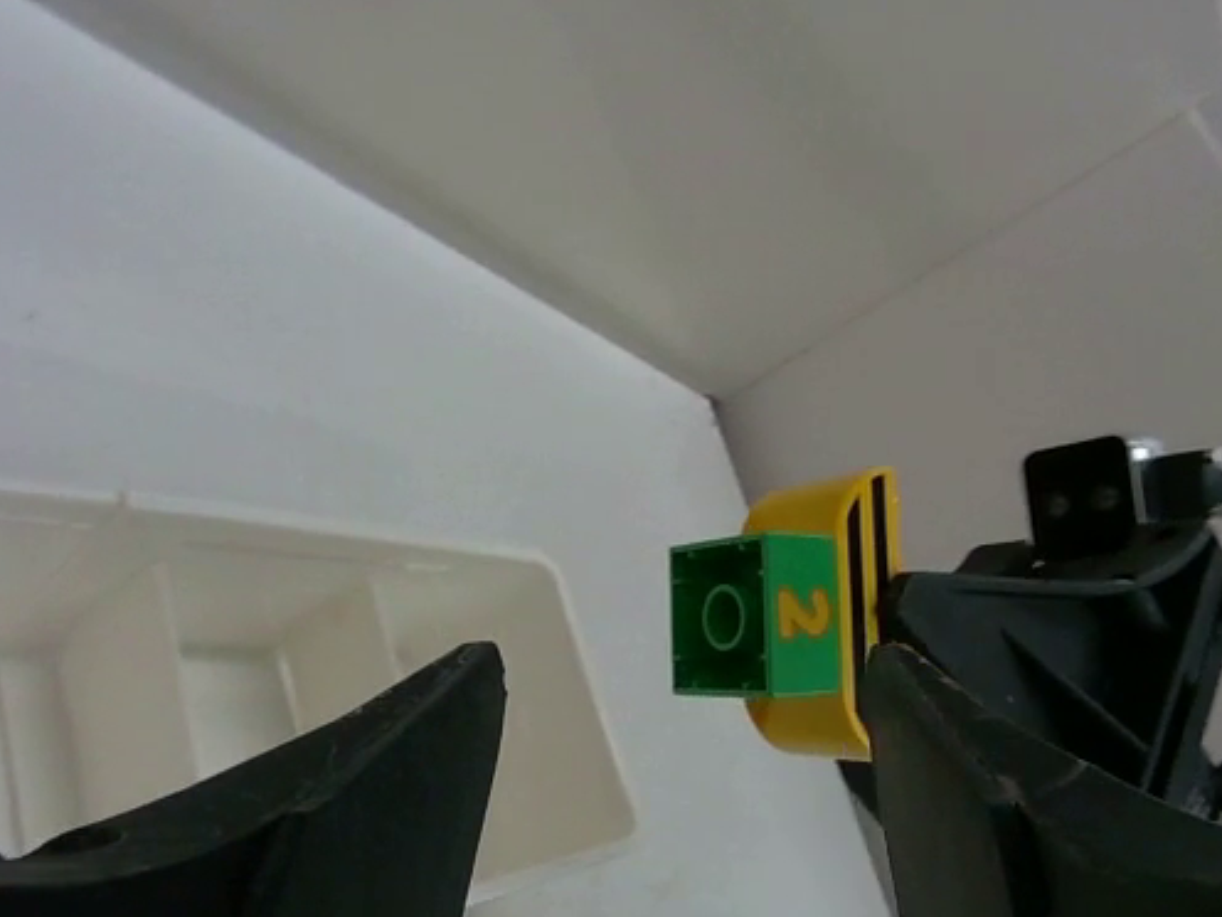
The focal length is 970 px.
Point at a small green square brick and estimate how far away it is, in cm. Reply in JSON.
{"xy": [755, 600], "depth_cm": 18.5}
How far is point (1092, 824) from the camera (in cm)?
7.7
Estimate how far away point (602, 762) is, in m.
0.424
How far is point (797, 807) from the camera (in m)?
0.741
